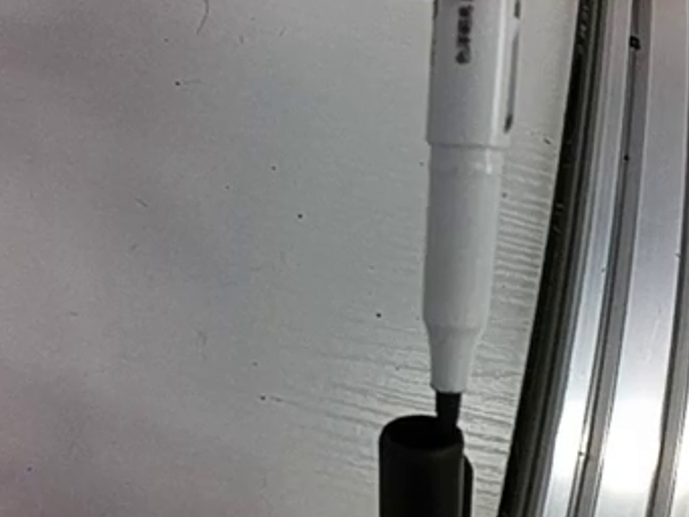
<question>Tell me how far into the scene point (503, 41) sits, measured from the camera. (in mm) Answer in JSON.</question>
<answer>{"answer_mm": 72}</answer>
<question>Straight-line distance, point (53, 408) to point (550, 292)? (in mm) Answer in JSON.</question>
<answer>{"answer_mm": 179}</answer>
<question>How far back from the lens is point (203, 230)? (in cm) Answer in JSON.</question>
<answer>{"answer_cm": 23.7}</answer>
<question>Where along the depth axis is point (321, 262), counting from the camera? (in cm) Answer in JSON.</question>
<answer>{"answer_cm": 23.8}</answer>
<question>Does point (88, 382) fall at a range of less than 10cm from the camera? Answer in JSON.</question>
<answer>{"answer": false}</answer>
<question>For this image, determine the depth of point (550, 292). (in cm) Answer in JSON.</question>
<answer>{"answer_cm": 24.2}</answer>
